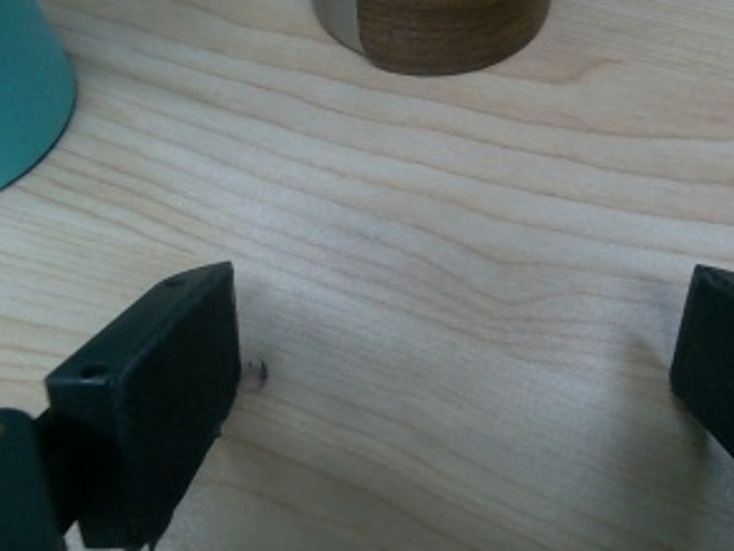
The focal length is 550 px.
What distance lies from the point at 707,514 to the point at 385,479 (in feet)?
0.18

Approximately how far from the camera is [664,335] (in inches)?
4.08

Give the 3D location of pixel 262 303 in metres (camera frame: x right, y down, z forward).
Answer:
(-0.021, 0.006, 0.112)

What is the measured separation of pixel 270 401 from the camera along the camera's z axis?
0.337 feet

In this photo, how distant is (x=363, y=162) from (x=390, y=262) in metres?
0.03

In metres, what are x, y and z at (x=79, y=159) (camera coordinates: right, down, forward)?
(-0.067, -0.027, 0.132)

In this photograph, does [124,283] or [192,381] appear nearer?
[192,381]

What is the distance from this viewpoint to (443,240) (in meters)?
0.12

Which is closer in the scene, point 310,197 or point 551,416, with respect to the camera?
point 551,416

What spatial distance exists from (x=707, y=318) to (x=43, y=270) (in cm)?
12.6

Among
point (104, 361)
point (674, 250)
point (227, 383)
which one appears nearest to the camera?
point (104, 361)

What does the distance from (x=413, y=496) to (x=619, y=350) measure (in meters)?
0.05

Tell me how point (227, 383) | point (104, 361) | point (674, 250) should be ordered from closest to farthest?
point (104, 361)
point (227, 383)
point (674, 250)

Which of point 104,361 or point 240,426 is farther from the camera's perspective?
point 240,426

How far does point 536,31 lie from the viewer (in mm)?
141

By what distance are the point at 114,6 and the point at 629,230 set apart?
0.492 ft

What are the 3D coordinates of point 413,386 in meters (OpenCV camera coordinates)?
(0.009, 0.021, 0.102)

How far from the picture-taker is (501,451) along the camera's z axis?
96mm

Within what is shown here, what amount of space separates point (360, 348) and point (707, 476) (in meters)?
0.07

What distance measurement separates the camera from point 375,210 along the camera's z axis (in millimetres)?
120

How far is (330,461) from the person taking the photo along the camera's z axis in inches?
3.83

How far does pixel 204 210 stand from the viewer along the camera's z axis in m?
0.12

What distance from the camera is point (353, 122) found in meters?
0.13
